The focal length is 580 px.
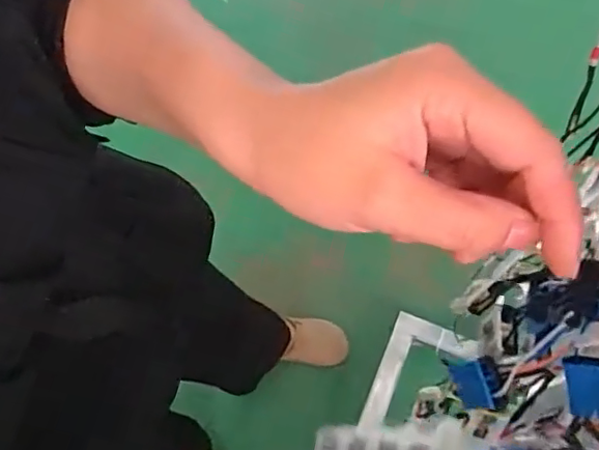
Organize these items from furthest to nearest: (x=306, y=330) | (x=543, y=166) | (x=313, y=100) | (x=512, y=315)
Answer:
(x=306, y=330), (x=512, y=315), (x=313, y=100), (x=543, y=166)

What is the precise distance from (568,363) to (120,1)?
28.3cm

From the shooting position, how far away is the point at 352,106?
0.206 meters

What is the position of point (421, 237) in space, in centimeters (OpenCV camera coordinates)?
(4.2, 0.4, 19.7)

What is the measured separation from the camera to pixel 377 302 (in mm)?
1337

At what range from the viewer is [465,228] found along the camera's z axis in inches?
7.49

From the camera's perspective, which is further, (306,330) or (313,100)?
(306,330)

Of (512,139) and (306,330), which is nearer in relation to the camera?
(512,139)

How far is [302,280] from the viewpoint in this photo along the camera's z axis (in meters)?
1.402

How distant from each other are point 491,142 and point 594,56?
411 mm

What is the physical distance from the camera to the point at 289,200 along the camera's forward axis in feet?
0.724

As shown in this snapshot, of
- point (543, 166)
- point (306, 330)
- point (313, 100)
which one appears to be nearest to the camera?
point (543, 166)

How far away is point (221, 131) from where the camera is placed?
0.778 feet

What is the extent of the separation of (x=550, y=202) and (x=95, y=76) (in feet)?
0.728

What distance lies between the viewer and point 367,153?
0.192 meters

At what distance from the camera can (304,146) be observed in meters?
0.209

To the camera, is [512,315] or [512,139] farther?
[512,315]

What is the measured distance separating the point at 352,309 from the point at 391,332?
0.110m

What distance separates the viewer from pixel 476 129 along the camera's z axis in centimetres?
19.1

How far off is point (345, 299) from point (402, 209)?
1.192m

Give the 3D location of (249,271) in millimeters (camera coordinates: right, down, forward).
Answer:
(-117, 108, 1396)

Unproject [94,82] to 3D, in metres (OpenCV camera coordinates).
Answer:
(-0.104, -0.073, 0.297)

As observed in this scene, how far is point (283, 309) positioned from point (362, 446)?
105.1cm
